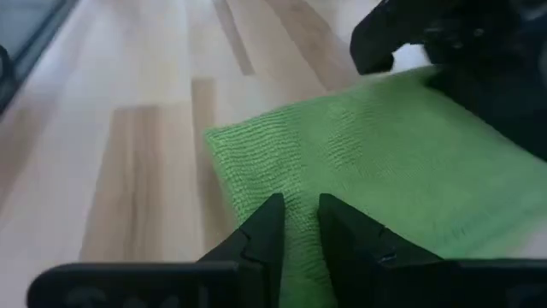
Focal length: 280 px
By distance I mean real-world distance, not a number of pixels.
Query: I'd like to know the distance between the point at (46, 110) and the point at (278, 96).
Result: around 0.127 meters
Query: I'd like to know the distance between the point at (501, 221) and the point at (182, 36).
Result: around 0.234 meters
Query: I'd like to know the distance between the point at (114, 201) and the point at (442, 224).
Result: around 0.135 meters
Query: Next: the point at (182, 36) or the point at (114, 201), which is closer to the camera?
Result: the point at (114, 201)
Query: What's the camera's distance to the point at (278, 96)?
Result: around 0.172 meters
Query: Estimate how far from the lens the point at (501, 221) is.
Result: around 0.119 meters
